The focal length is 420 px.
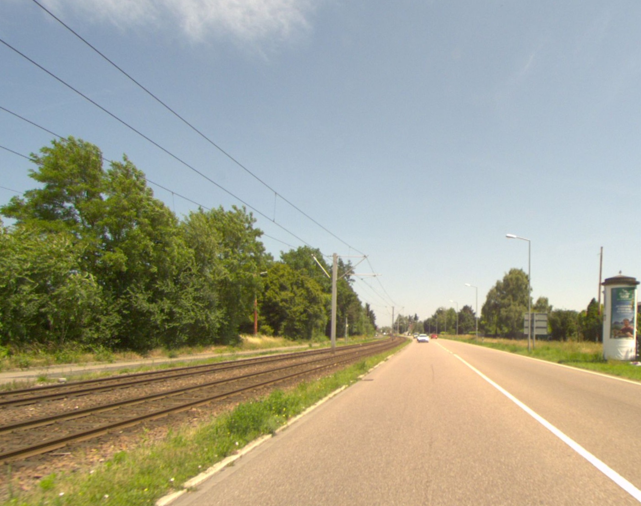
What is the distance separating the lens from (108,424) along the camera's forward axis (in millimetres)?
8544

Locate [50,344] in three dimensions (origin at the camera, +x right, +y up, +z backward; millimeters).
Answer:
(-12181, -4583, -22667)

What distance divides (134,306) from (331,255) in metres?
12.7

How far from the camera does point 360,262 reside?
1225 inches

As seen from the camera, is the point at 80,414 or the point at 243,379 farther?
the point at 243,379

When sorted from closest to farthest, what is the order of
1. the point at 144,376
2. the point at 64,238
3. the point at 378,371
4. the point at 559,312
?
the point at 144,376 → the point at 378,371 → the point at 64,238 → the point at 559,312

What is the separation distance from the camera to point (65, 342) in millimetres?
23823

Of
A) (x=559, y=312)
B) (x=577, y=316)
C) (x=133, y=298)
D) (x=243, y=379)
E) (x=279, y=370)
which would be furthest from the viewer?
(x=559, y=312)

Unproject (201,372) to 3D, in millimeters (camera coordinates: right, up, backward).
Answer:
(-4736, -5018, -18300)

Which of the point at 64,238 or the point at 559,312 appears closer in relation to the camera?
the point at 64,238

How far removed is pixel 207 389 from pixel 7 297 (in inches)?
467

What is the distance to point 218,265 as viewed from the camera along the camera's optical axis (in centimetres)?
3565

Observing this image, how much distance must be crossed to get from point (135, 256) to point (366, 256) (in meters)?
14.0

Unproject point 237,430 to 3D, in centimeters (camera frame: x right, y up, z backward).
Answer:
(-115, -256, -611)

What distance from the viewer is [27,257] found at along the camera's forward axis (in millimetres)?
21816

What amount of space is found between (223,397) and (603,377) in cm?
1245

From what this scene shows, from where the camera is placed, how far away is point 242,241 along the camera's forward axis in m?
38.0

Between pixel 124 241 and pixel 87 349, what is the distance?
6336 millimetres

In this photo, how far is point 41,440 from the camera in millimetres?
7417

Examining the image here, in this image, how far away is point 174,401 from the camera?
36.3 ft

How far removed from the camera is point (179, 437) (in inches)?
281

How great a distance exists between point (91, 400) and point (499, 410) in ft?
31.9

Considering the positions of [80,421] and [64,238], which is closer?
[80,421]
